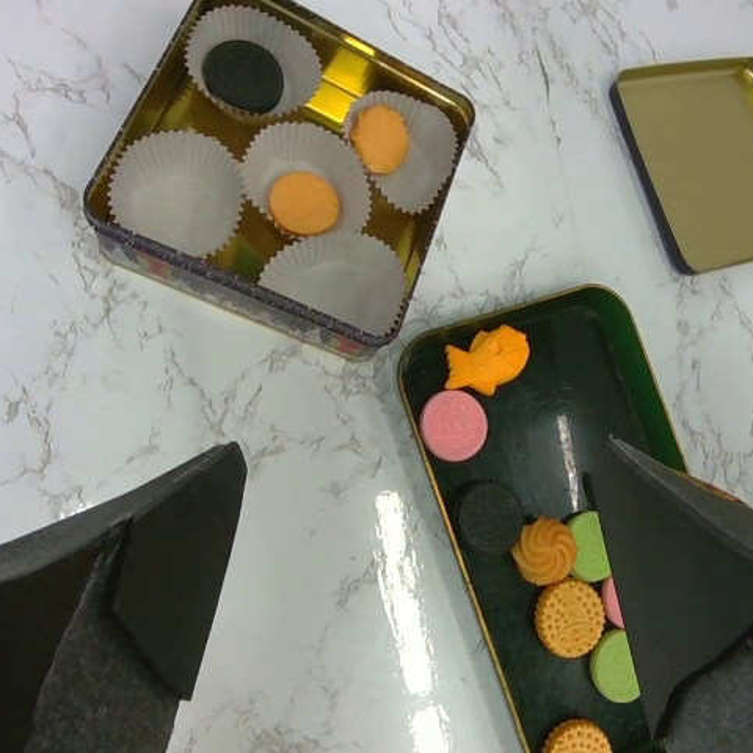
Which way, right or left in the camera's view, would the round orange cookie seen at (571, 611) move if kicked on the side turned away from the pink cookie seen at (452, 422)?
left

Suppose the frame were flipped horizontally; would the round orange cookie seen at (571, 611) then be leftward of the paper cup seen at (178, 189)?
yes

Which edge should a side-to-side scan start from, left or right, if the paper cup is meant to come after the pink cookie seen at (452, 422)?
right

Working up from the photo's lower edge, would the pink cookie seen at (452, 422) be met later than the paper cup?
no

If someone viewed this photo upside down, would the pink cookie seen at (452, 422) look higher than the round orange cookie seen at (571, 611) to them?
no

If each object's y is its pixel distance from the top edge of the image, which is nearer zero, the round orange cookie seen at (571, 611) or the paper cup?
the paper cup

